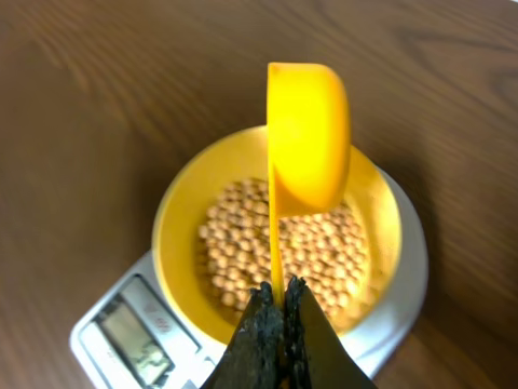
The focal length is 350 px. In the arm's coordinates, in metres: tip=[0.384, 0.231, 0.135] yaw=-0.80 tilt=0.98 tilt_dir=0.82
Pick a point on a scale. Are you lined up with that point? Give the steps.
Scale: at (139, 350)
Spot straight below the gripper: (290, 369)
Offset right in the image ≈ -0.091 m
Offset up in the image ≈ 0.009 m
Image right, in the arm's axes = (cos(yaw), sin(yaw)) = (cos(-0.80), sin(-0.80)) = (0.697, -0.717)
Image up, in the arm's axes = (-sin(yaw), cos(yaw)) = (0.717, 0.697)
Move = offset right × image right + offset up × image up = -0.091 × (0.697, -0.717) + 0.009 × (0.717, 0.697) = (-0.057, 0.072) m
Target = tip + move = (0.384, 0.231) + (-0.057, 0.072) = (0.327, 0.303) m
Distance to move = √((-0.057)² + 0.072²) = 0.092 m
Lined up (within 0.02 m)? 0.092 ≥ 0.02, so no
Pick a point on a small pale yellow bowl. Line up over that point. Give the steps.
Small pale yellow bowl: at (233, 161)
Spot straight below the gripper: (290, 369)
Offset right in the image ≈ -0.027 m
Offset up in the image ≈ 0.101 m
Image right, in the arm's axes = (cos(yaw), sin(yaw)) = (cos(-0.80), sin(-0.80)) = (0.697, -0.717)
Image up, in the arm's axes = (-sin(yaw), cos(yaw)) = (0.717, 0.697)
Move = offset right × image right + offset up × image up = -0.027 × (0.697, -0.717) + 0.101 × (0.717, 0.697) = (0.054, 0.090) m
Target = tip + move = (0.384, 0.231) + (0.054, 0.090) = (0.438, 0.321) m
Distance to move = √(0.054² + 0.090²) = 0.105 m
Lined up to begin with (within 0.02 m)? 0.105 ≥ 0.02, so no
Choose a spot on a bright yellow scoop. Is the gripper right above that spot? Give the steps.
Bright yellow scoop: at (308, 124)
Spot straight below the gripper: (290, 369)
Offset right in the image ≈ 0.013 m
Offset up in the image ≈ 0.060 m
Image right, in the arm's axes = (cos(yaw), sin(yaw)) = (cos(-0.80), sin(-0.80)) = (0.697, -0.717)
Image up, in the arm's axes = (-sin(yaw), cos(yaw)) = (0.717, 0.697)
Move = offset right × image right + offset up × image up = 0.013 × (0.697, -0.717) + 0.060 × (0.717, 0.697) = (0.052, 0.032) m
Target = tip + move = (0.384, 0.231) + (0.052, 0.032) = (0.436, 0.263) m
Distance to move = √(0.052² + 0.032²) = 0.061 m
Lined up (within 0.02 m)? 0.061 ≥ 0.02, so no
